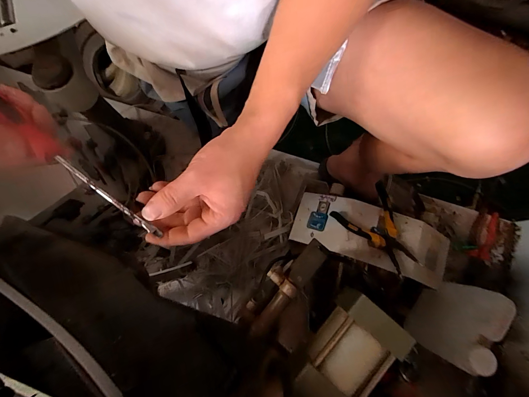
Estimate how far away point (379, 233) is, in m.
0.52
